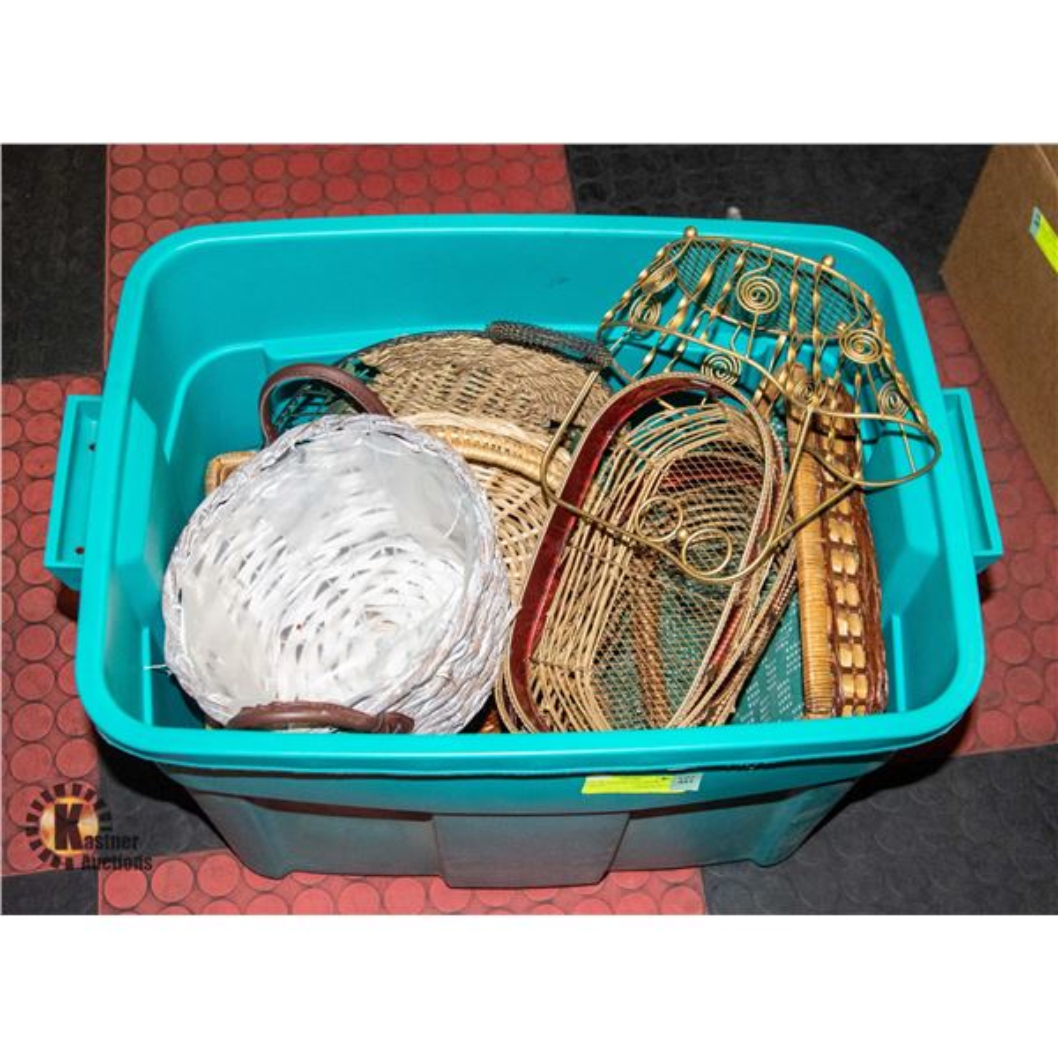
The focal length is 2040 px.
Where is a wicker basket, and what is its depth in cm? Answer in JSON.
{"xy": [653, 566], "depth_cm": 160.6}
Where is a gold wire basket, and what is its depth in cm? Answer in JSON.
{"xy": [778, 355], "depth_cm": 158.1}
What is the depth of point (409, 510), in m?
1.44
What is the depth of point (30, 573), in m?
1.81
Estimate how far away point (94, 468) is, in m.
1.48
